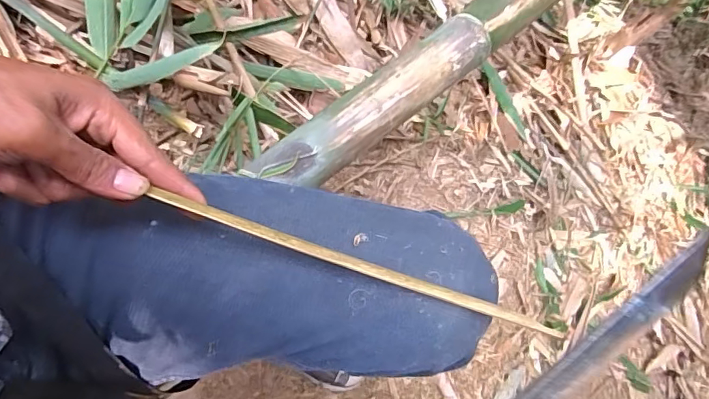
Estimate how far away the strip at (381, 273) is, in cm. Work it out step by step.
Edges: (146, 190), (564, 335)
Real span ≈ 27.0 cm
Apparent span = √((564 − 146)² + (335 − 190)²) = 442 px
Focal length ≈ 490 px
Distance from the camera = focal length × real span / apparent span = 490 × 27.0 / 442 = 29.9 cm
